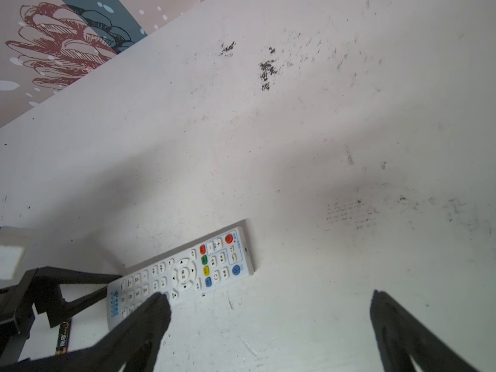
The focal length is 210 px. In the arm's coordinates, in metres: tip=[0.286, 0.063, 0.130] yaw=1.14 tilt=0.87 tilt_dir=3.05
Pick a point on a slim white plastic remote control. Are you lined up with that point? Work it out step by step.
Slim white plastic remote control: at (210, 265)
Going straight down, the gripper lands at: (313, 280)
Error right in the image ≈ -0.109 m
Error up in the image ≈ 0.012 m
Image right, in the arm's axes = (cos(yaw), sin(yaw)) = (cos(1.14), sin(1.14)) = (0.418, 0.909)
Image up, in the arm's axes = (-sin(yaw), cos(yaw)) = (-0.909, 0.418)
Move = error right * image right + error up * image up = -0.109 * (0.418, 0.909) + 0.012 * (-0.909, 0.418) = (-0.056, -0.094) m
Target = tip + move = (0.286, 0.063) + (-0.056, -0.094) = (0.230, -0.031) m
Length of the move = sqrt((-0.056)^2 + (-0.094)^2) = 0.109 m
Lined up (within 0.02 m)? 0.109 >= 0.02, so no
